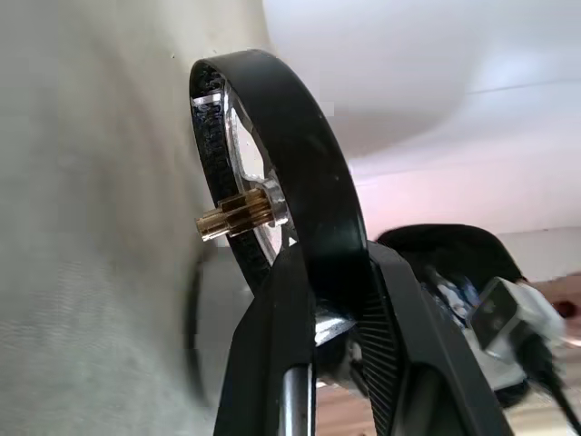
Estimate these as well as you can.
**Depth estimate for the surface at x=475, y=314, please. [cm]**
It's 25.2 centimetres away.

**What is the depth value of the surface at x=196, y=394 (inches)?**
Around 5.9 inches.

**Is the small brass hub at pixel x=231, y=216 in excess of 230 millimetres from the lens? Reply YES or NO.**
NO

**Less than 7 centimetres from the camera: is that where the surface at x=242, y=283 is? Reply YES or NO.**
NO

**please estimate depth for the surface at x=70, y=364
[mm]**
Around 86 millimetres.

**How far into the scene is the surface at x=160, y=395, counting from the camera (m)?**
Somewhere near 0.123 metres.

